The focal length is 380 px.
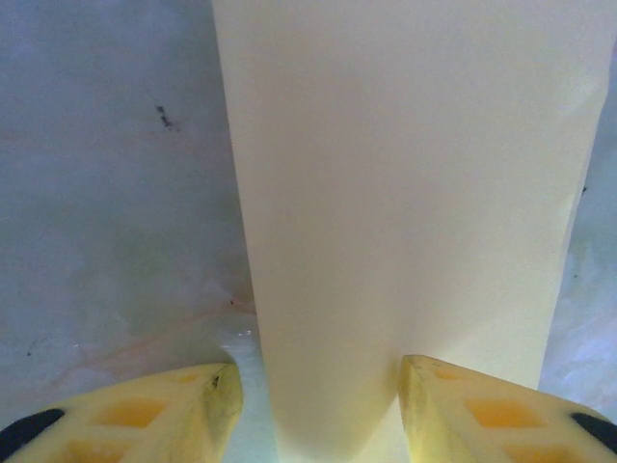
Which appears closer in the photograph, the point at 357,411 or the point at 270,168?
the point at 270,168

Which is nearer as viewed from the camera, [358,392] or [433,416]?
[433,416]

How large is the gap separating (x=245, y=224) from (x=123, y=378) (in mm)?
44

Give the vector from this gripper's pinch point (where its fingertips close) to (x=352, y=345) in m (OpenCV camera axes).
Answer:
(0.010, 0.000, 0.002)

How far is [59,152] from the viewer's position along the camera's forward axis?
0.06 metres

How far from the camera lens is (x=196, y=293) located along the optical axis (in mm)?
80

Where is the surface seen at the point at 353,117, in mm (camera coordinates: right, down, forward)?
(9, -23, 77)

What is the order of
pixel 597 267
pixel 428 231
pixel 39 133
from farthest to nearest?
pixel 597 267 → pixel 428 231 → pixel 39 133

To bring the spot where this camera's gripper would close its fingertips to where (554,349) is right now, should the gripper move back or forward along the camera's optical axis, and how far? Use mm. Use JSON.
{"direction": "forward", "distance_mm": 29}

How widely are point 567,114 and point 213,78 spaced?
85 millimetres

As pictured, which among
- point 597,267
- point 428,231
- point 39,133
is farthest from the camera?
point 597,267

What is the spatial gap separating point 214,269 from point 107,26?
47 mm

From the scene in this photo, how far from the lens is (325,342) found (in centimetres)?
9.5

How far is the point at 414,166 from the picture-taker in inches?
3.35

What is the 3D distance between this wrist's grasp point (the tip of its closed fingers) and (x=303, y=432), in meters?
0.03

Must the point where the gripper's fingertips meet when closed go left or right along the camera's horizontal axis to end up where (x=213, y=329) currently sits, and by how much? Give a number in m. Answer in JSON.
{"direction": "left", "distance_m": 0.022}

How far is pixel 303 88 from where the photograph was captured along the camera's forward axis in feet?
0.24

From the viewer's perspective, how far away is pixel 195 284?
80mm

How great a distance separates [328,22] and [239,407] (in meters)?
0.09

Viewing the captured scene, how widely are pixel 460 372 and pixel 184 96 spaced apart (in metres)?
0.08

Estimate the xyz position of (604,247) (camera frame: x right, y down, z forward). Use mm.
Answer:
(90, 5, 113)

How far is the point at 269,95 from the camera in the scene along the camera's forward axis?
0.233 ft

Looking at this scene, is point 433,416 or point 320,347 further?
point 320,347

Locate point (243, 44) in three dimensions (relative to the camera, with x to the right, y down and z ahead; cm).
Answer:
(-1.2, -3.3, 6.7)

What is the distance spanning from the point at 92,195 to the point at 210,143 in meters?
0.02

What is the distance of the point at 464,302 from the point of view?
0.342 ft

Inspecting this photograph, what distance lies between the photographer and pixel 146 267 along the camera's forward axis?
7.5cm
